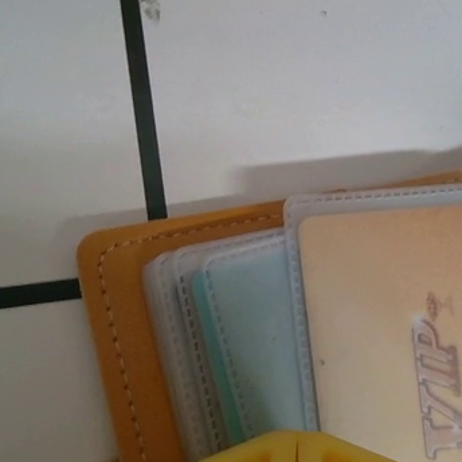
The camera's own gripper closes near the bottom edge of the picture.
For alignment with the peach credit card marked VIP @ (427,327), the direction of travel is right.
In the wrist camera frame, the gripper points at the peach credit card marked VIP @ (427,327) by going up.
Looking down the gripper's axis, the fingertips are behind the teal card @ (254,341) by 0.01 m.
